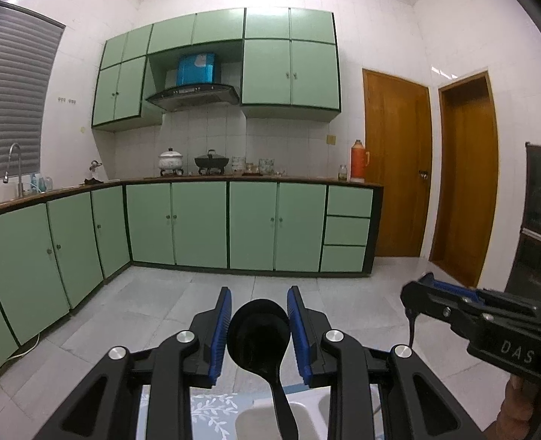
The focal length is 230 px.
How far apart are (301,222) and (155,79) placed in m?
1.951

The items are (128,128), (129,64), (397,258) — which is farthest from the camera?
(397,258)

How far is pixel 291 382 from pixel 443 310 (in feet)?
3.101

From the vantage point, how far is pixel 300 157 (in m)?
2.131

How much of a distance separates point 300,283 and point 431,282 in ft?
5.410

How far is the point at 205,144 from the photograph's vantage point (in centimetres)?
211.4

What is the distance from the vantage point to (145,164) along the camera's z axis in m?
2.153

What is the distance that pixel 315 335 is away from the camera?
3.20 inches

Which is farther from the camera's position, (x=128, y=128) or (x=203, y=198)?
(x=128, y=128)

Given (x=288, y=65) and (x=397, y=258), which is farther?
(x=397, y=258)

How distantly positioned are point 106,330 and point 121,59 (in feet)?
7.715

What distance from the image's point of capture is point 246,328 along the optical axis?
4.09 inches

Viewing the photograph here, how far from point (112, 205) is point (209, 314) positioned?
1.911 meters

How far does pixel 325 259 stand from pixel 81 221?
71.81 inches

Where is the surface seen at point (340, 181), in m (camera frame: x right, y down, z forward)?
(0.516, -0.284, 1.643)

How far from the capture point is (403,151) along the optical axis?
2.088 metres

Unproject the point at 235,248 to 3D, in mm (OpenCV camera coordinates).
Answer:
(-275, 225, 1775)

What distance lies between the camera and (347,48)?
1.855 metres

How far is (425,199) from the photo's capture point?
2193mm

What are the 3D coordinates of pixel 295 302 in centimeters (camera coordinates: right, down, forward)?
(1.2, 3.9, 10.4)

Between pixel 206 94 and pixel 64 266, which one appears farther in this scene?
pixel 206 94

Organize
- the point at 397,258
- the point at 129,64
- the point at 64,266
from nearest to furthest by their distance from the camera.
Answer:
the point at 64,266 → the point at 129,64 → the point at 397,258

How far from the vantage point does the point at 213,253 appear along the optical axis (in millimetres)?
1789
